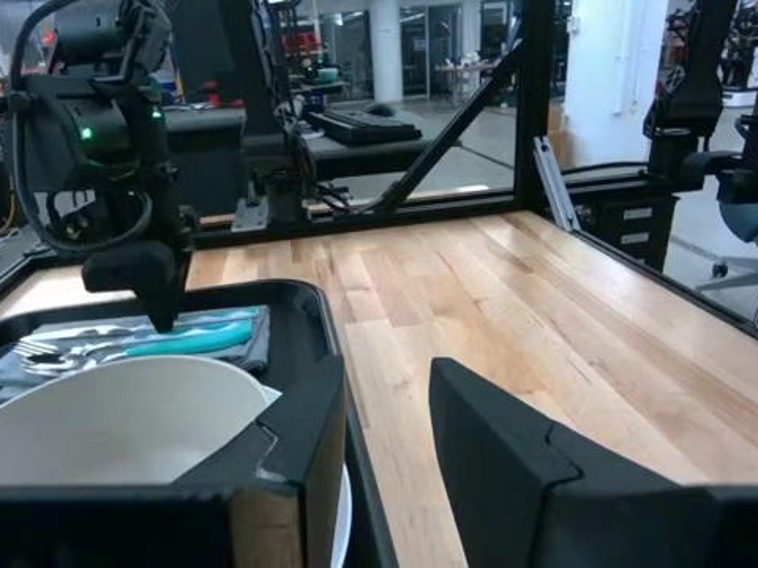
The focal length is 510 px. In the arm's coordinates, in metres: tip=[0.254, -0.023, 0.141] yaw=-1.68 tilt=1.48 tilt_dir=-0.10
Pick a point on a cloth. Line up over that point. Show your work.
Cloth: pixel (5, 381)
Spot straight below the gripper: below the picture
Offset right in the picture ≈ -0.309 m
Offset up in the picture ≈ 0.262 m
Picture right, in the arm's axes = (cos(yaw), sin(yaw)) = (cos(-1.68), sin(-1.68)) = (-0.109, -0.994)
Picture up, in the arm's axes = (-sin(yaw), cos(yaw)) = (0.994, -0.109)
Move = offset right * picture right + offset up * picture up = -0.309 * (-0.109, -0.994) + 0.262 * (0.994, -0.109) = (0.294, 0.279) m
Target = tip + move = (0.254, -0.023) + (0.294, 0.279) = (0.548, 0.256) m
Distance to move = sqrt(0.294^2 + 0.279^2) = 0.405 m
Lined up already (within 0.02 m)? 0.405 >= 0.02, so no
